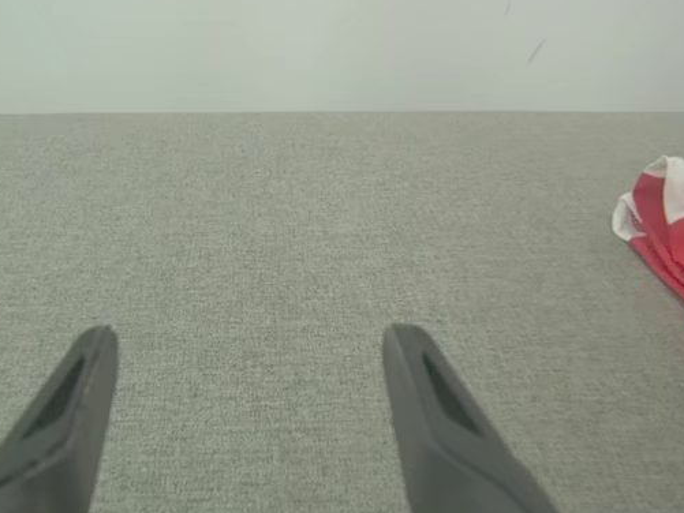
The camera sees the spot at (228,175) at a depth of 13.8 inches.
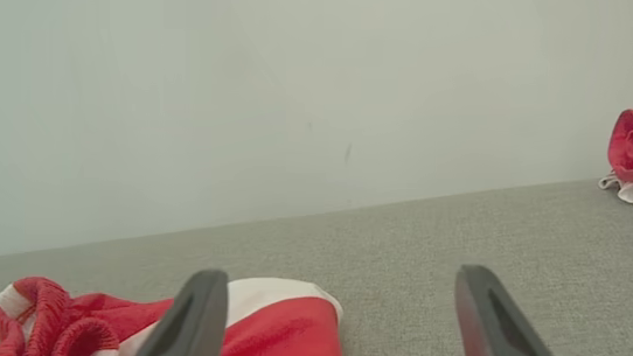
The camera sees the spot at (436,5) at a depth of 22.5 inches.
